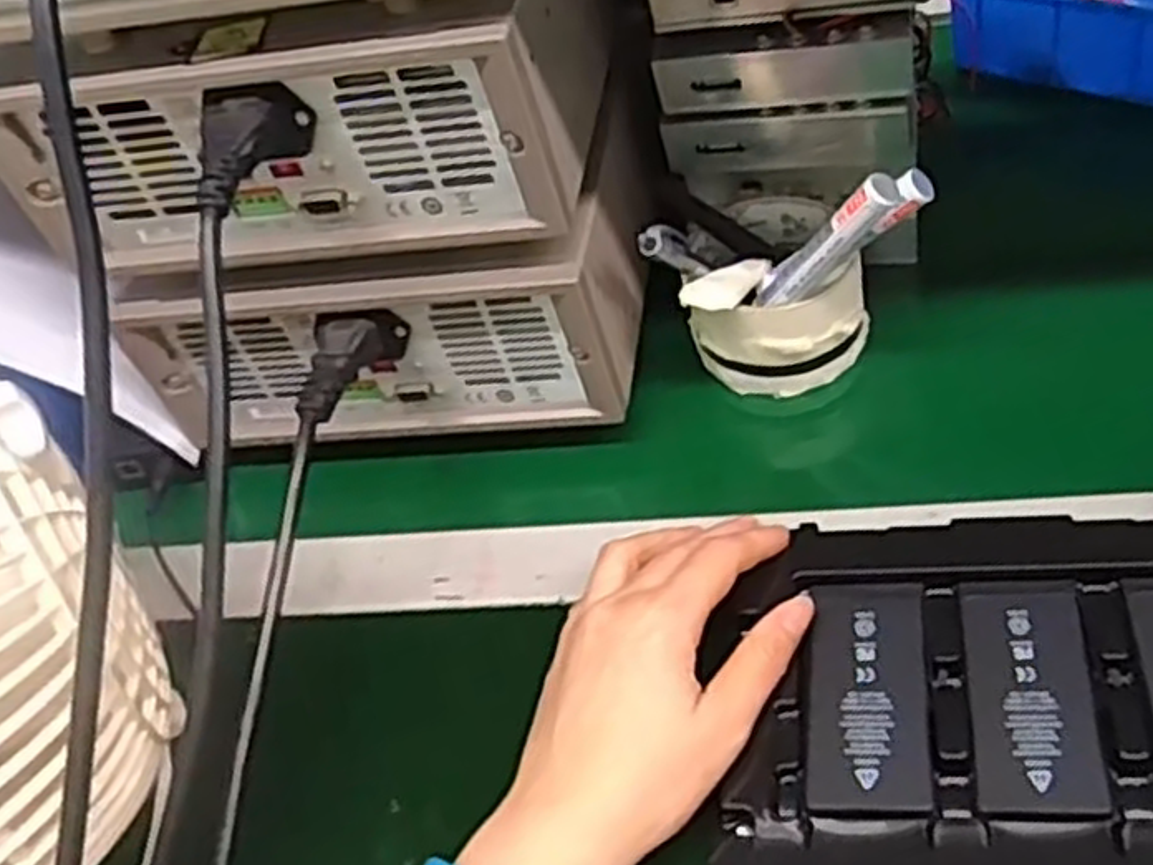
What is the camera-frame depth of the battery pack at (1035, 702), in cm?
38.5
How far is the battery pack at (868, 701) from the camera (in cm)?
39.4
